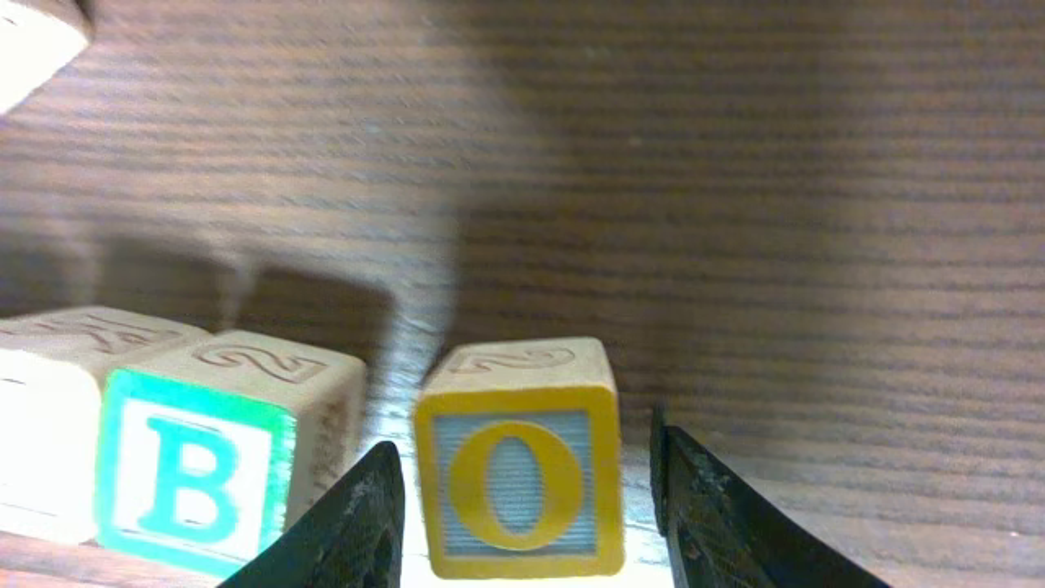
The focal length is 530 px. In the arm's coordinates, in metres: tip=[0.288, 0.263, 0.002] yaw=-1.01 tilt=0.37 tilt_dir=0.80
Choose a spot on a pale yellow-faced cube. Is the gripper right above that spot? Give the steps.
Pale yellow-faced cube: at (62, 348)
Spot straight below the gripper: (516, 486)
Error right in the image ≈ -0.072 m
Error up in the image ≈ 0.026 m
Image right, in the arm's axes = (cos(yaw), sin(yaw)) = (cos(-1.01), sin(-1.01)) = (0.532, -0.847)
Image up, in the arm's axes = (-sin(yaw), cos(yaw)) = (0.847, 0.532)
Move = error right · image right + error up · image up = -0.072 · (0.532, -0.847) + 0.026 · (0.847, 0.532) = (-0.016, 0.075) m
New position = tip + move = (0.288, 0.263) + (-0.016, 0.075) = (0.272, 0.338) m
Distance to move = √((-0.016)² + 0.075²) = 0.077 m
Lined up (within 0.02 m)? 0.077 ≥ 0.02, so no
